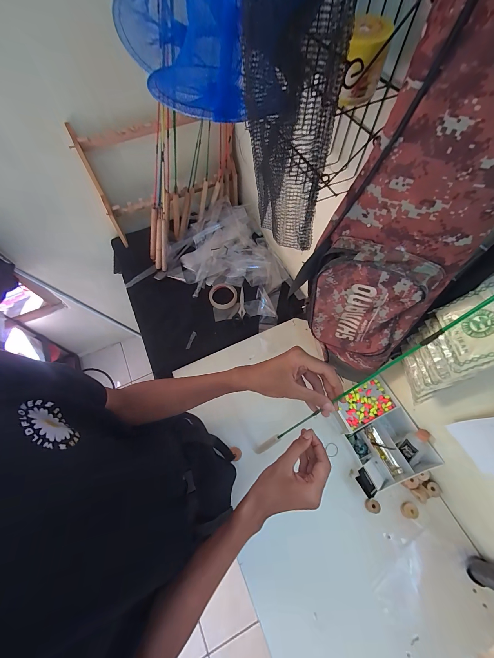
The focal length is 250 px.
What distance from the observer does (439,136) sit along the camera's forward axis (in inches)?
8.94

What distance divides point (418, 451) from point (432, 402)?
0.491 feet

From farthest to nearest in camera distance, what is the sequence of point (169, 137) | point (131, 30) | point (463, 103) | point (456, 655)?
point (169, 137) → point (456, 655) → point (131, 30) → point (463, 103)

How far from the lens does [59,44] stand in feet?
1.58

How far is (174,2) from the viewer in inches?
17.19

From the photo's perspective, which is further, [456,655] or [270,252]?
[270,252]

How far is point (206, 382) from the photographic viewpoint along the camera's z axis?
0.39m

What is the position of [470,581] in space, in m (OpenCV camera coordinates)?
(0.476, 0.537, 0.540)

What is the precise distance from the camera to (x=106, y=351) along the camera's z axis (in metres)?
1.49

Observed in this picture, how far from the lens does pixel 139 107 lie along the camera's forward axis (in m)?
0.63

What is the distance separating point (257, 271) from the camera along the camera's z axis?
2.913 ft

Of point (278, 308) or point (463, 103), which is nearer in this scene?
point (463, 103)

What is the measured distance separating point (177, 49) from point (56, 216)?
0.66 metres

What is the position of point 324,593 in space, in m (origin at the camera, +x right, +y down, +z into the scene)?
(0.168, 0.572, 0.549)

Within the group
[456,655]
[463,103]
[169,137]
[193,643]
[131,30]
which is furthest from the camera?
[193,643]

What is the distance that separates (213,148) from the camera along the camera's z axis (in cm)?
79.6

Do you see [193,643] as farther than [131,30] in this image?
Yes

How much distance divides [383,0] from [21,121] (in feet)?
2.60

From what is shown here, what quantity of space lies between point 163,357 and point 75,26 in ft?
2.27

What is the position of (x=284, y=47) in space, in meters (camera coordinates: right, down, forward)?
(0.065, -0.489, 0.440)

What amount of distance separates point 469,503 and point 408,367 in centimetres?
33.3

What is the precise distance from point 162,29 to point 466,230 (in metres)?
0.59

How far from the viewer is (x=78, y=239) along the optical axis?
933 millimetres
